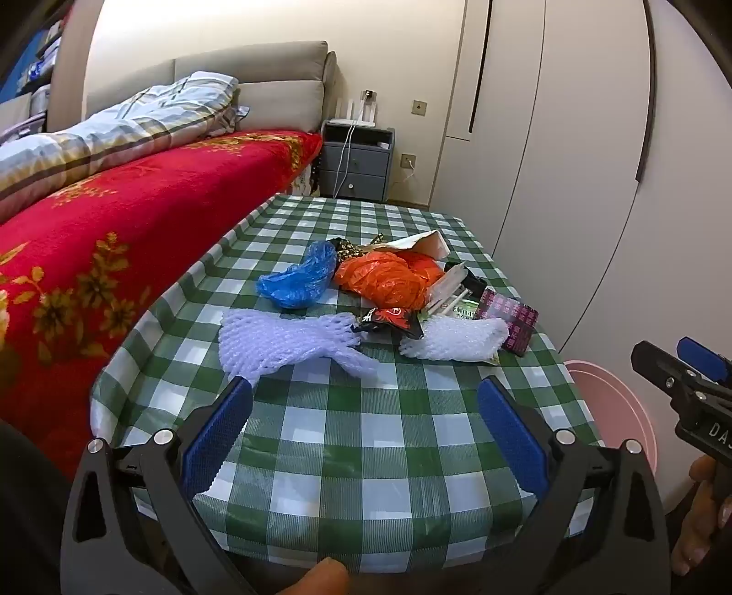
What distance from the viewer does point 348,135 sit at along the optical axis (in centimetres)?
115.4

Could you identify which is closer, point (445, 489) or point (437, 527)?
point (437, 527)

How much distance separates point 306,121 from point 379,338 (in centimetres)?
120.8

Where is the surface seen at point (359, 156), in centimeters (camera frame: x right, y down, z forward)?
(-3.0, -65.9, 119.3)

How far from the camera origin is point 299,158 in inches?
35.10

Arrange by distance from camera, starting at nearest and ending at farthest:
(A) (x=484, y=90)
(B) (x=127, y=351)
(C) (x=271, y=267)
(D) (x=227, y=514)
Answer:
1. (D) (x=227, y=514)
2. (B) (x=127, y=351)
3. (C) (x=271, y=267)
4. (A) (x=484, y=90)

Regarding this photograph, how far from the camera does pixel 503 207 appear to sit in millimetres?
802

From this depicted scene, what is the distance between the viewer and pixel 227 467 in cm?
15.2

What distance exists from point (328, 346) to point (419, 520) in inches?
5.76

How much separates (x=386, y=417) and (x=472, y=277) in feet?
0.827

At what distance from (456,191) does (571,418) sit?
1.203m

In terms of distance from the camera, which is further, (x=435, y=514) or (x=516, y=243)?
(x=516, y=243)

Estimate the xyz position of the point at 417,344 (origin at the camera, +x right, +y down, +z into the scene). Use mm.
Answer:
(47, 42, 254)

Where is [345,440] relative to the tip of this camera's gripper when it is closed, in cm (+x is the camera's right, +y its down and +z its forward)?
(-1.5, 7.1, 5.9)

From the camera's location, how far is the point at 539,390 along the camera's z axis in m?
0.250

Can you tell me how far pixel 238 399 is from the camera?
92 mm

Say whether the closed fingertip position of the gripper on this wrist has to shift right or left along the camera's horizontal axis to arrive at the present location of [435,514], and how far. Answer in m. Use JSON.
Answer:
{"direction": "right", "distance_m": 0.047}

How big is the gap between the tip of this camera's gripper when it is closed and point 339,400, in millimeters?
105

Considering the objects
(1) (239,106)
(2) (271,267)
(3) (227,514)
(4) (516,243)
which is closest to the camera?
(3) (227,514)

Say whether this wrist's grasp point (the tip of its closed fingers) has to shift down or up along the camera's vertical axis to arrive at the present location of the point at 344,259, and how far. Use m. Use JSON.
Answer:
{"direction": "up", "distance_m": 0.086}

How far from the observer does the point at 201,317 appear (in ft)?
0.888

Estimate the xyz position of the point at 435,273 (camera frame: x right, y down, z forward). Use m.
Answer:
(0.084, -0.031, 0.333)

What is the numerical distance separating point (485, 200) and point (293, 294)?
88.9 cm

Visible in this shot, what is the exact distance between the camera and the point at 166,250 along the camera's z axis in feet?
0.852

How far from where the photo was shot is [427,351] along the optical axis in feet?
0.815

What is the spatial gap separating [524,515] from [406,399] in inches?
5.76

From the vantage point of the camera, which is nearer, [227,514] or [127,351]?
[227,514]
